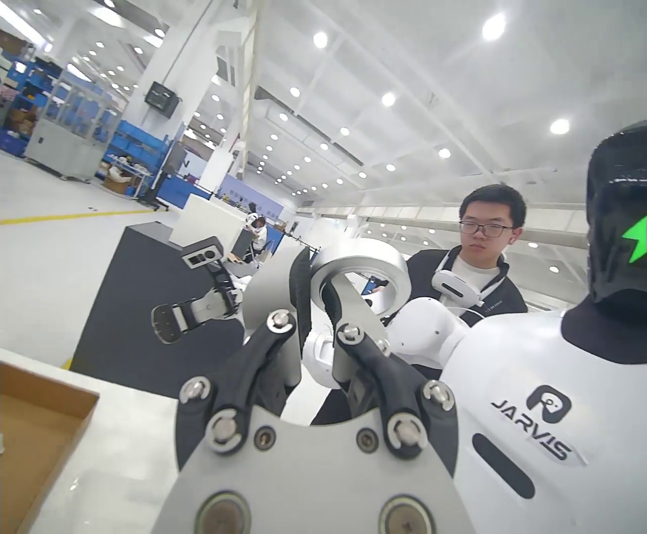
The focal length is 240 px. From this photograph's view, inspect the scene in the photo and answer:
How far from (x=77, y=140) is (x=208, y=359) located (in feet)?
16.80

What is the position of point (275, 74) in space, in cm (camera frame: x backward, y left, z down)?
(-512.5, 87.9, -430.4)

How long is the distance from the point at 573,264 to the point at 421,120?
4.04 metres

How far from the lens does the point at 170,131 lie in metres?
4.35

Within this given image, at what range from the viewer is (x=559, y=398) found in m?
0.20

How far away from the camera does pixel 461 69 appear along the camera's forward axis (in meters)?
3.18

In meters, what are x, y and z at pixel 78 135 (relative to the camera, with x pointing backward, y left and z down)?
(-3.755, 4.020, -2.282)

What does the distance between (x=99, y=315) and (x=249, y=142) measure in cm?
704.5

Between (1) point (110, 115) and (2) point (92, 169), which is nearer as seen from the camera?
(1) point (110, 115)

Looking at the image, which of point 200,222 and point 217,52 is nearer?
point 200,222

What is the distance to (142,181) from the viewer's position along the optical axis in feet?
16.44

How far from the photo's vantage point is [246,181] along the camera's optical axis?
6828mm

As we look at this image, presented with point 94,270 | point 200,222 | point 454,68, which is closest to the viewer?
point 200,222

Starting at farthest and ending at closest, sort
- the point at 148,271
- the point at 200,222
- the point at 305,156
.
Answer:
the point at 305,156 > the point at 200,222 > the point at 148,271

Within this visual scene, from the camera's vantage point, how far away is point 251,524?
4.4 cm

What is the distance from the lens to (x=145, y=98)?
3.98 meters

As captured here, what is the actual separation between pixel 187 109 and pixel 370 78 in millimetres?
3389

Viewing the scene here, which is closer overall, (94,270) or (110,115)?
(94,270)

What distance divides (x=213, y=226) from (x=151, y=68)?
506.6cm

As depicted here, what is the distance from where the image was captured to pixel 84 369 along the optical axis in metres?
1.04

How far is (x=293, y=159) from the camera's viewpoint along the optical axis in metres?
7.05

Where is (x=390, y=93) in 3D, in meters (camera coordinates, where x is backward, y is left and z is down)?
(-4.184, -1.346, -3.166)

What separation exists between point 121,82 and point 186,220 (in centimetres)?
579.4
